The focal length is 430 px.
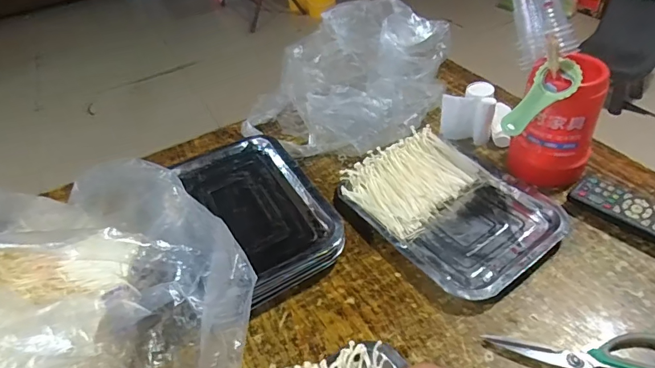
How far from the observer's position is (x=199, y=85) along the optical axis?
7.594ft

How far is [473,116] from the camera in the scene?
2.000 feet

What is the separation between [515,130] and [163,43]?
101.11 inches

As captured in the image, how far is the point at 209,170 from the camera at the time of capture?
598mm

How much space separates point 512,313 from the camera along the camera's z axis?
43.9 centimetres

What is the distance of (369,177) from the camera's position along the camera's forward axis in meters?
0.581

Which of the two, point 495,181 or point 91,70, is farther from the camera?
point 91,70

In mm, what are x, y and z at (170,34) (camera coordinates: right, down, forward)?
(-968, -922, 2666)

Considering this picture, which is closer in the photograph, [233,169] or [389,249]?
[389,249]

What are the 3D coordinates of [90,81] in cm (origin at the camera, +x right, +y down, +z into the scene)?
(-125.7, -54.5, 230.2)

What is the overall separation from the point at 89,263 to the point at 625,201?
593 millimetres

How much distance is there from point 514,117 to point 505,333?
0.774 ft

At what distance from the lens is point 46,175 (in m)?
2.047

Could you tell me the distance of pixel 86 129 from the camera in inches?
83.22

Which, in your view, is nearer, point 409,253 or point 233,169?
point 409,253

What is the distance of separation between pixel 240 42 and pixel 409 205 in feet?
7.327

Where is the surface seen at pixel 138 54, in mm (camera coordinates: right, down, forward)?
(-1114, -767, 2554)

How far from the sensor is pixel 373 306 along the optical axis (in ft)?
1.520

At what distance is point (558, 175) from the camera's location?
0.529 meters

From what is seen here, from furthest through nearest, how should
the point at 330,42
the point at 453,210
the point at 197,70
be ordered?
the point at 197,70, the point at 330,42, the point at 453,210

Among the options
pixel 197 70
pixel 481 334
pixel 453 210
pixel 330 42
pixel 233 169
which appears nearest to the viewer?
pixel 481 334

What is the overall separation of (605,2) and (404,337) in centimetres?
212.6

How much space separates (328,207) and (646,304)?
0.339 m
